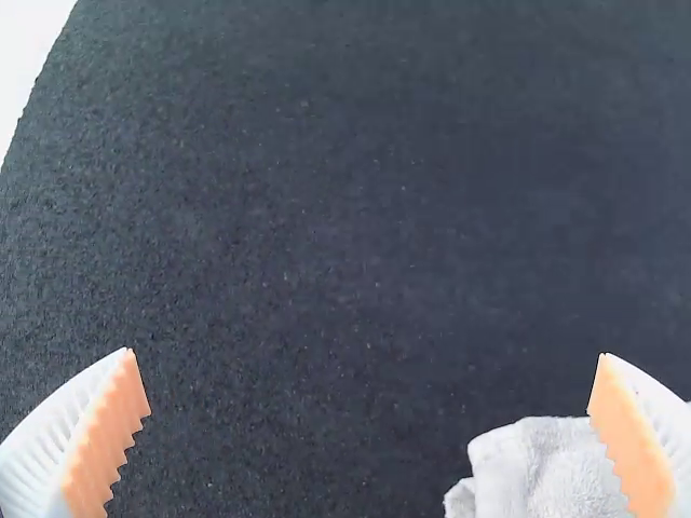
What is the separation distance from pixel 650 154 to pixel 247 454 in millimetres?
308

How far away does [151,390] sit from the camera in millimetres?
228

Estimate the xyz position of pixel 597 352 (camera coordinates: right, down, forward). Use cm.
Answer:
(11.0, 4.0, 27.0)

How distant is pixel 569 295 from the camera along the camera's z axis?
0.284 metres

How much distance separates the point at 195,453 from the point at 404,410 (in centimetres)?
8.8

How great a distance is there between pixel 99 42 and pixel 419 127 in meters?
0.220

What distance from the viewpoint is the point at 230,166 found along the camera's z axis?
0.290 metres

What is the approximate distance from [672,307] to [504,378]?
11.7cm

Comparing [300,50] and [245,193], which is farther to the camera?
[300,50]

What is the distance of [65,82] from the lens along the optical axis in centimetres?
30.8

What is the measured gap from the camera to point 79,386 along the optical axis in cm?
10.5

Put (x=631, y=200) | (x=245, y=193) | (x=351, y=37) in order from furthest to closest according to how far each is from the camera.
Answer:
(x=351, y=37), (x=631, y=200), (x=245, y=193)

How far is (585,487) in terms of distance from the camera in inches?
9.05

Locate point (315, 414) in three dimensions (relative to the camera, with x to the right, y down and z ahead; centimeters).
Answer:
(-2.3, 5.9, 23.5)

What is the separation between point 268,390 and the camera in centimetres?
23.7

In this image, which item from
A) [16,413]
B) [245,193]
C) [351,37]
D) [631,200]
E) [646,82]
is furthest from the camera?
[646,82]

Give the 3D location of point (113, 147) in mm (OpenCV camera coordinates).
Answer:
(-139, -66, 287)

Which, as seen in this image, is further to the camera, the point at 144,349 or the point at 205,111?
the point at 205,111

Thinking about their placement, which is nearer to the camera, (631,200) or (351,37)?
(631,200)

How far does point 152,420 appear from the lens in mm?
221

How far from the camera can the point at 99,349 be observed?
0.231m

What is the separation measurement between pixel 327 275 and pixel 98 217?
0.387 feet

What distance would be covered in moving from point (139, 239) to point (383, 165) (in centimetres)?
12.9
